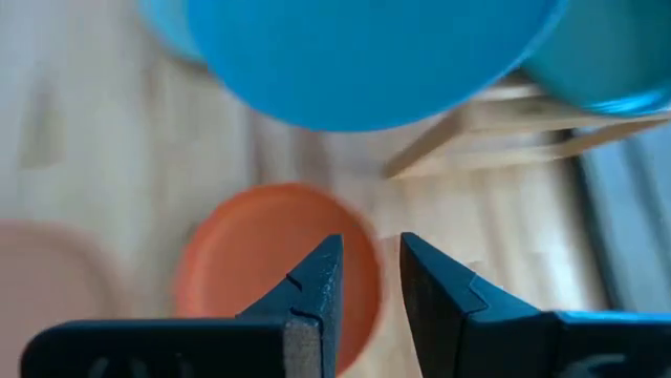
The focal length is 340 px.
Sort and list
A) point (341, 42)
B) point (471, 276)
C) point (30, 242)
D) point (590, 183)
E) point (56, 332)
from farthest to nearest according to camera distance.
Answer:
point (590, 183) → point (30, 242) → point (341, 42) → point (471, 276) → point (56, 332)

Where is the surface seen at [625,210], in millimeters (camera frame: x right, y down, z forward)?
(387, 28, 459)

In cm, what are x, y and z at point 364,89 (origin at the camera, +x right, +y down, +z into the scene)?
(1.1, -4.9, 16.6)

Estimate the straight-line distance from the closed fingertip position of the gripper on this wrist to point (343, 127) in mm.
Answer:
74

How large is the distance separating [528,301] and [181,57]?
0.495 m

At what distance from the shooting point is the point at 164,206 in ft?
1.125

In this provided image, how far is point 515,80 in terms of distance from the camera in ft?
0.807

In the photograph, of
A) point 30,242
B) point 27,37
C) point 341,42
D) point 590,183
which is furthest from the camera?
point 590,183

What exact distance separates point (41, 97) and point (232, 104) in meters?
0.185

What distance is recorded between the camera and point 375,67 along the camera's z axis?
0.549ft

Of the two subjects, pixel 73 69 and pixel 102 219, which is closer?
pixel 102 219

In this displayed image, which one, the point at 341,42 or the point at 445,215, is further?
the point at 445,215

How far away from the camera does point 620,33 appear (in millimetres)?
275

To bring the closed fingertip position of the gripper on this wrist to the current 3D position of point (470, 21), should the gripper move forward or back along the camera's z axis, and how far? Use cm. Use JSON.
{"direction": "forward", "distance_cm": 4.8}

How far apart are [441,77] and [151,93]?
1.078ft

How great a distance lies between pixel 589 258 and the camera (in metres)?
0.436

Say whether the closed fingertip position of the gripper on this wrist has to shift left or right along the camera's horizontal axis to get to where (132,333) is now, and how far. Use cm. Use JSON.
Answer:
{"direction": "left", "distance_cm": 3.2}

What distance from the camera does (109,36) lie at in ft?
1.200

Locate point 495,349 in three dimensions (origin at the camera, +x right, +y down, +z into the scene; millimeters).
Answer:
(24, 25, 53)

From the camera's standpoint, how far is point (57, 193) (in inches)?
12.78

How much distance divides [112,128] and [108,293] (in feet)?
0.538

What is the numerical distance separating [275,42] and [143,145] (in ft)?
0.792

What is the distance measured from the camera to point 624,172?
47.3 centimetres

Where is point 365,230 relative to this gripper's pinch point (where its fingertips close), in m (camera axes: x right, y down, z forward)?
(0.014, 0.023, 0.242)

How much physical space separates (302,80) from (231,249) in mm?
221

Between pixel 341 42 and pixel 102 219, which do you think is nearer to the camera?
pixel 341 42

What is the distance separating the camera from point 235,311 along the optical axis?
0.331 metres
